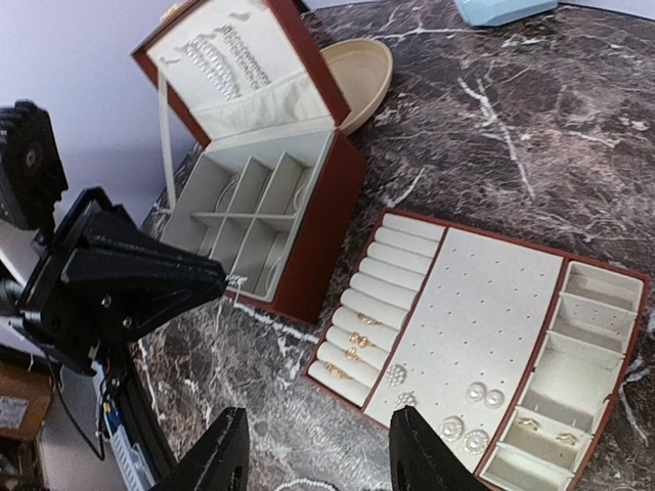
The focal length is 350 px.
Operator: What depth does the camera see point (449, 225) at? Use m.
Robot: roughly 0.247 meters
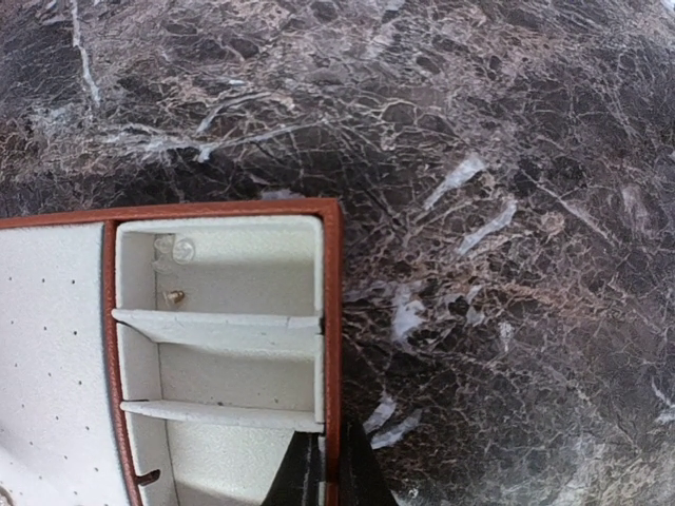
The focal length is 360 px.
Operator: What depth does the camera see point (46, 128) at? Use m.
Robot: roughly 0.113 meters
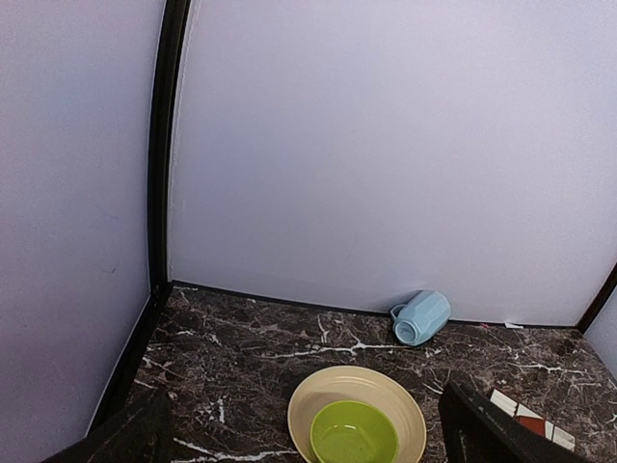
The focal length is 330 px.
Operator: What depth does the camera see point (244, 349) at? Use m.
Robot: roughly 0.501 meters
